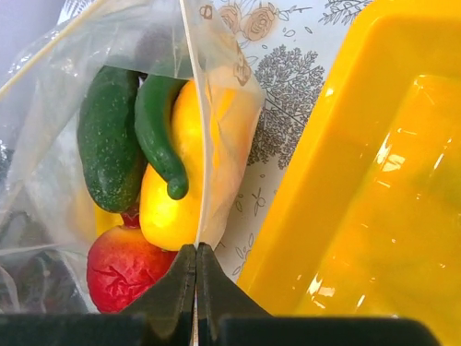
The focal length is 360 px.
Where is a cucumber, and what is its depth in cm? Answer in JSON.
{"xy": [112, 157], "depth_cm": 20.1}
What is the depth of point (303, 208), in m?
0.187
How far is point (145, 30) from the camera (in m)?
0.195
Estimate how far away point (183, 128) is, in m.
0.192
